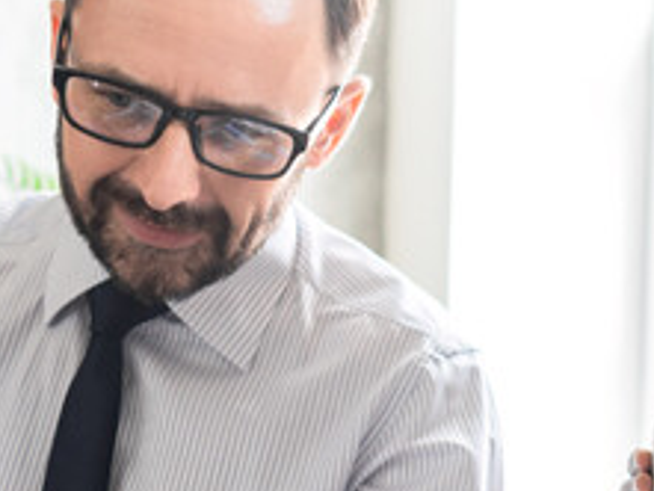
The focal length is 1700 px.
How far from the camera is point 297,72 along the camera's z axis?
155 centimetres

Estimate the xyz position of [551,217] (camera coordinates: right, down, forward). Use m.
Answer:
(0.49, -0.06, 3.70)

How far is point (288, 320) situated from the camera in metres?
1.60

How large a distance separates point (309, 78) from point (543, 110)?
223 cm

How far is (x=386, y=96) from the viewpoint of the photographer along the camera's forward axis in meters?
4.02

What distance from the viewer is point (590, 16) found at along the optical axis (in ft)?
12.3

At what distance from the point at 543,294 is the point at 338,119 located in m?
2.12

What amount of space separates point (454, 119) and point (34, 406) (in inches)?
86.0

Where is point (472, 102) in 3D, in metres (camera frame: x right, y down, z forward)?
(0.31, -0.31, 3.73)

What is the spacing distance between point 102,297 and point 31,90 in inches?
88.6

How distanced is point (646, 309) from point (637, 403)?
0.69ft

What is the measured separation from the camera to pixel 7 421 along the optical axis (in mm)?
1634

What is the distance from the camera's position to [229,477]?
5.01ft

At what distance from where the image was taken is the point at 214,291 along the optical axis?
1.59 m

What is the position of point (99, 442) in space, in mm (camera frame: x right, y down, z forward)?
(-190, 168, 1498)

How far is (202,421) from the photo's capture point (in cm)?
155

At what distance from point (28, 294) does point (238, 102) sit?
31 cm

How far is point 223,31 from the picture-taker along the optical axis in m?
1.51
